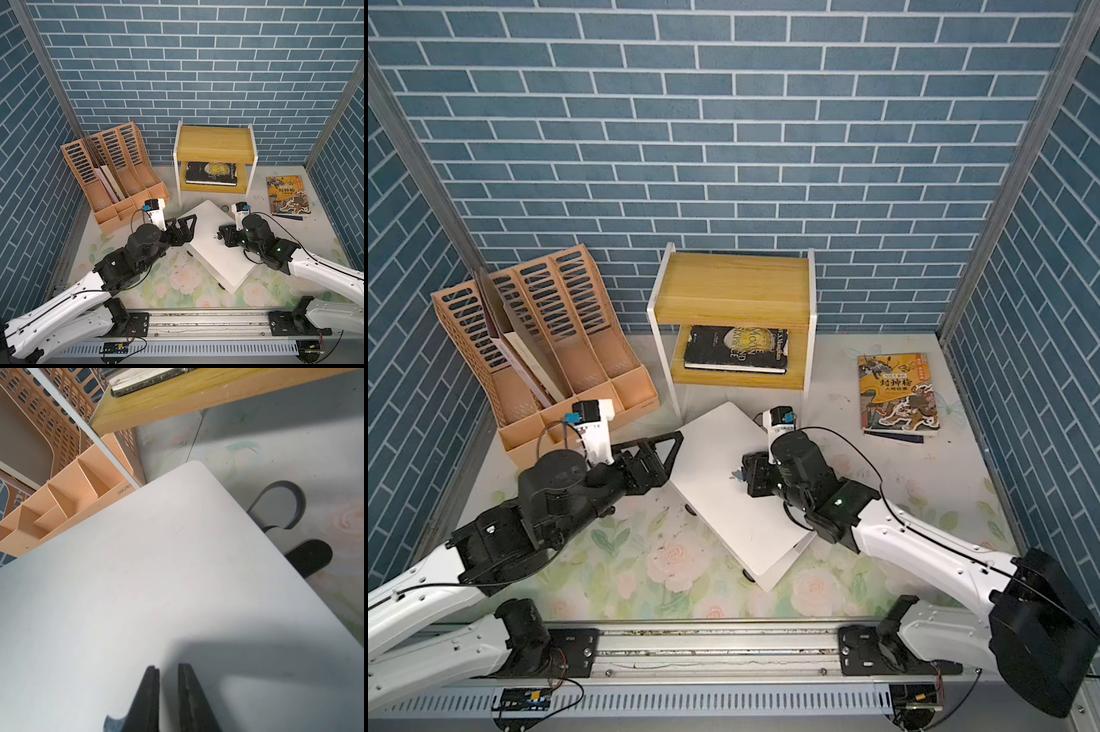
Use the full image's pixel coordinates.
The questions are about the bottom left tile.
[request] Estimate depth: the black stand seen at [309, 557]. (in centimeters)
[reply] 23.3 cm
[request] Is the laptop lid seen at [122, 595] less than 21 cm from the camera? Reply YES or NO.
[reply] YES
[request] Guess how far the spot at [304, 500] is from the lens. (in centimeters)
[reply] 12.7 cm
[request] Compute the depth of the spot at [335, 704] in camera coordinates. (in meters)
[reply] 0.080 m
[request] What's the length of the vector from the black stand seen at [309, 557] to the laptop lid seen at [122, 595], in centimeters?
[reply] 20.2 cm
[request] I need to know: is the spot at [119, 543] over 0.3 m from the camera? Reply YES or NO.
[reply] NO
